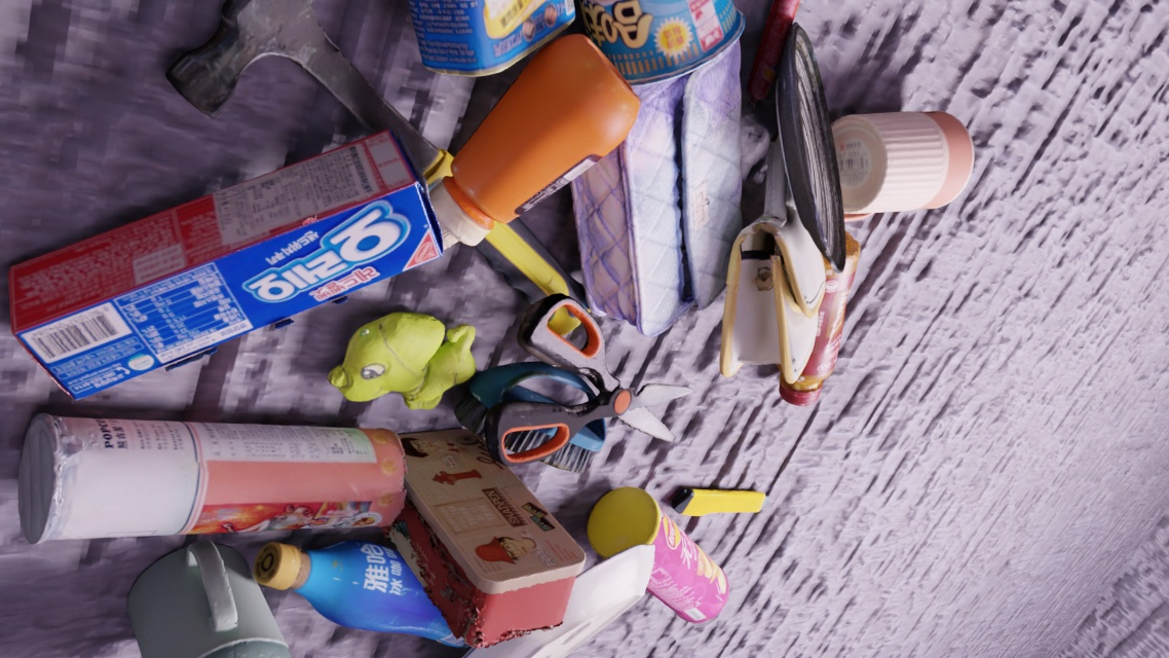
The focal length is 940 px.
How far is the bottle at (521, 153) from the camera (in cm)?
53.7
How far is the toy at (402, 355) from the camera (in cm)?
63.6
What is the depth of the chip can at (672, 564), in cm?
93.5
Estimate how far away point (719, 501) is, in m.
0.99
